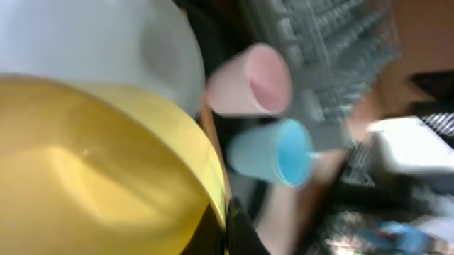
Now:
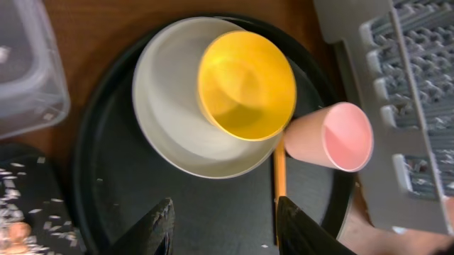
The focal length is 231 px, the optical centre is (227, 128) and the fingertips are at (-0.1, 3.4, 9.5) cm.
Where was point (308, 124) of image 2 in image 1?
[229, 73]
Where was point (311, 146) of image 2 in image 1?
[235, 97]
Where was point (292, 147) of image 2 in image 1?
[218, 103]
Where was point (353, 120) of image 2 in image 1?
[268, 61]
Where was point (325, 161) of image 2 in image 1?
[252, 108]
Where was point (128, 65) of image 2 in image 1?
out of view
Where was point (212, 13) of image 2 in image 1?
out of view
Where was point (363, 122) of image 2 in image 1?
[278, 60]
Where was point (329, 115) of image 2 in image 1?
[247, 58]
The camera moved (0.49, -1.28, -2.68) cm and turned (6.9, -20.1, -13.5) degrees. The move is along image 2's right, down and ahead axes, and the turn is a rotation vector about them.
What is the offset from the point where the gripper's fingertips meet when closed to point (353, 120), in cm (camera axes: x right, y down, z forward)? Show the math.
In image 1: (268, 61)
Lens distortion: small
With the camera's turn undone = (268, 61) rotated by (-6.9, 20.1, 13.5) degrees = (372, 106)
Shift in x = 372 − 353 = 19 px
Pixels from centre = 372 − 227 = 145 px
Depth = (focal length × move right − pixels from centre × move ahead) / shift = (231 × 0.49 − 145 × (-2.68)) / 19 = (113.19 − (-388.6)) / 19 = 501.79 / 19 = 26.4 cm
Right of the camera = (x − centre x) × depth / focal length = (353 − 227) × 26.4 / 231 = 14.4 cm
Down from the camera = (y − centre y) × depth / focal length = (120 − 128) × 26.4 / 231 = -0.9 cm
From the fingertips = (right, down, depth) − fingertips = (14.4, -0.9, 26.4) − (-0.1, 3.4, 9.5) = (14.5, -4.3, 16.9) cm
Between the fingers? no
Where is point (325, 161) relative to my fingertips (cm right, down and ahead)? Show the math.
In image 1: (252, 108)
Lens distortion: small
With the camera's turn undone = (252, 108) rotated by (-6.9, 20.1, 13.5) degrees = (341, 153)
Shift in x = 341 − 325 = 16 px
Pixels from centre = 341 − 227 = 114 px
Depth = (focal length × move right − pixels from centre × move ahead) / shift = (231 × 0.49 − 114 × (-2.68)) / 16 = (113.19 − (-305.52)) / 16 = 418.71 / 16 = 26.2 cm
Right of the camera = (x − centre x) × depth / focal length = (325 − 227) × 26.2 / 231 = 11.1 cm
Down from the camera = (y − centre y) × depth / focal length = (161 − 128) × 26.2 / 231 = 3.7 cm
From the fingertips = (right, down, depth) − fingertips = (11.1, 3.7, 26.2) − (-0.1, 3.4, 9.5) = (11.2, 0.3, 16.7) cm
Between the fingers? no
